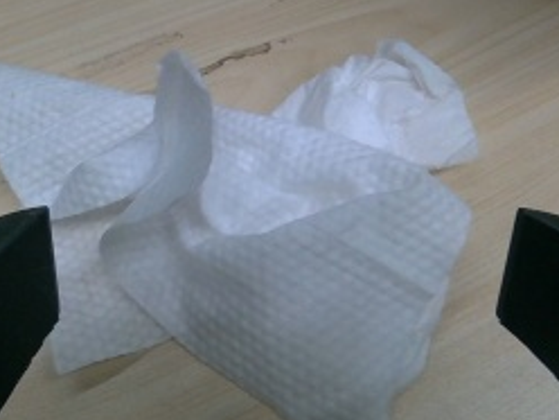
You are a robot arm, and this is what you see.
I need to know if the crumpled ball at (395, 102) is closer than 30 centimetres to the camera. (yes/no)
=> Yes.
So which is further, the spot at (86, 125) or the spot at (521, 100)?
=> The spot at (521, 100).
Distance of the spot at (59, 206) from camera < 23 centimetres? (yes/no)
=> Yes.
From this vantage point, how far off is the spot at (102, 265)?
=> Approximately 15.1 centimetres.
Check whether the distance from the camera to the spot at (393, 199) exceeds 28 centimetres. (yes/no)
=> No.
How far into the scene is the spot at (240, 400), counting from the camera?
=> Approximately 13.7 centimetres.
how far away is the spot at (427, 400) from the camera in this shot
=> Approximately 14.0 centimetres.
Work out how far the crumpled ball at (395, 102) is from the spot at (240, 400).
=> Approximately 11.1 centimetres.
